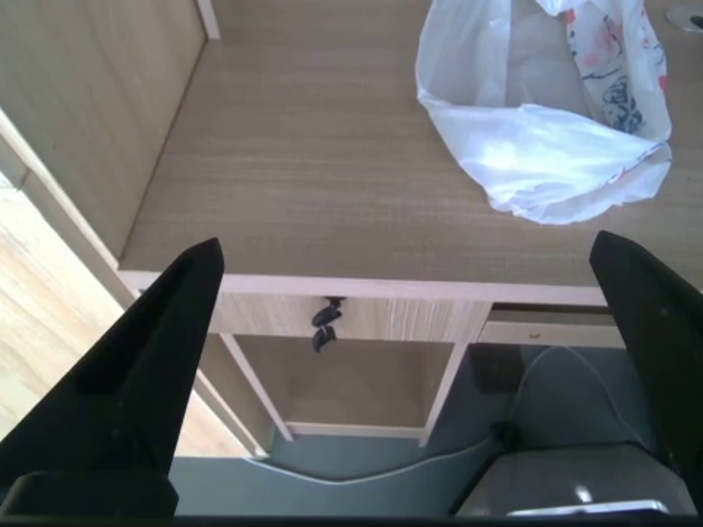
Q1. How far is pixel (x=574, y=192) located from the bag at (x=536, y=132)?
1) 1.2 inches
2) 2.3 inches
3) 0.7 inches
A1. 2)

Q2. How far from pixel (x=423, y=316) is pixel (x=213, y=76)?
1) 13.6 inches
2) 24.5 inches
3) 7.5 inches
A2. 1)

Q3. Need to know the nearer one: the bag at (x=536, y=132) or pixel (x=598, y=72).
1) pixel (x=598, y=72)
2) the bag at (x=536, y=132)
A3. 2)

